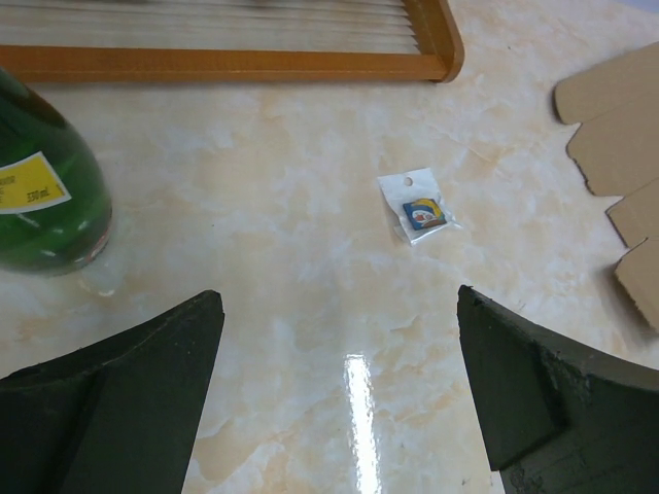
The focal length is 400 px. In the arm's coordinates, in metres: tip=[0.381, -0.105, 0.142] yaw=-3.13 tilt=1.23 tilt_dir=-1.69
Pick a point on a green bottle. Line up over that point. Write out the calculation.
Green bottle: pixel (46, 185)
Where the gripper would land: (271, 336)
Gap right in the picture ≈ -0.106 m
Gap up in the picture ≈ 0.036 m
Picture right, in the arm's axes = (cos(yaw), sin(yaw)) = (cos(-3.13), sin(-3.13)) = (-1.000, -0.012)
Picture up, in the arm's axes = (-sin(yaw), cos(yaw)) = (0.012, -1.000)
Move = gap right * picture right + gap up * picture up = -0.106 * (-1.000, -0.012) + 0.036 * (0.012, -1.000) = (0.106, -0.035) m
Target = tip + move = (0.381, -0.105) + (0.106, -0.035) = (0.487, -0.140) m
Length of the move = sqrt(0.106^2 + (-0.035)^2) = 0.112 m
Lined up before the move (within 0.02 m)? 0.112 >= 0.02, so no
